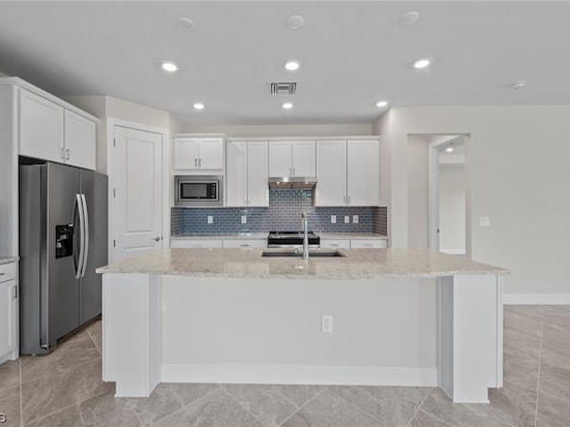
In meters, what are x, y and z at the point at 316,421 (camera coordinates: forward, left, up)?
(1.70, -0.17, -1.17)

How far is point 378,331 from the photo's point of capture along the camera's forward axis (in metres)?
2.08

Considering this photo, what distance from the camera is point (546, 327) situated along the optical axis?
3.23 m

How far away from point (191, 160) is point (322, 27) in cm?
260

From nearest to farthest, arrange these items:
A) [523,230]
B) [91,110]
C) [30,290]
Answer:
[30,290], [91,110], [523,230]

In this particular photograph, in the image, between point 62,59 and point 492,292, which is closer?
point 492,292

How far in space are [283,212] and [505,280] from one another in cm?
303

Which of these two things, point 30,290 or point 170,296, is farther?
point 30,290

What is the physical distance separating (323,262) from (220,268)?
26.8 inches

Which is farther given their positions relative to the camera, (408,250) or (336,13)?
(408,250)

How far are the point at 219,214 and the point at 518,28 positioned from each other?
383cm

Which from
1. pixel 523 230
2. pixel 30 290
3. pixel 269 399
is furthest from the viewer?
pixel 523 230

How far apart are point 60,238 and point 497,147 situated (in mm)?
5031

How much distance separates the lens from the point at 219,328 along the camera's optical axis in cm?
205

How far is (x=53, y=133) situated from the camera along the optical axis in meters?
2.70

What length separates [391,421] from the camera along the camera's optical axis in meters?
1.72

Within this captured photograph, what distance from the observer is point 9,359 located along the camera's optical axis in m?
2.30

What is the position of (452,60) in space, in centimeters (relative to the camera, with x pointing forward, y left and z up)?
(273, -147, 135)

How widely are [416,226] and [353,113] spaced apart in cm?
215

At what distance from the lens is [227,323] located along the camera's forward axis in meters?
2.05

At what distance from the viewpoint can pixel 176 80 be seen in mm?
3003

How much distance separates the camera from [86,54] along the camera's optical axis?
2.50 m

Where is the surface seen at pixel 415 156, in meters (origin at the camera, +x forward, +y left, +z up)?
(5.08, -2.14, 0.94)
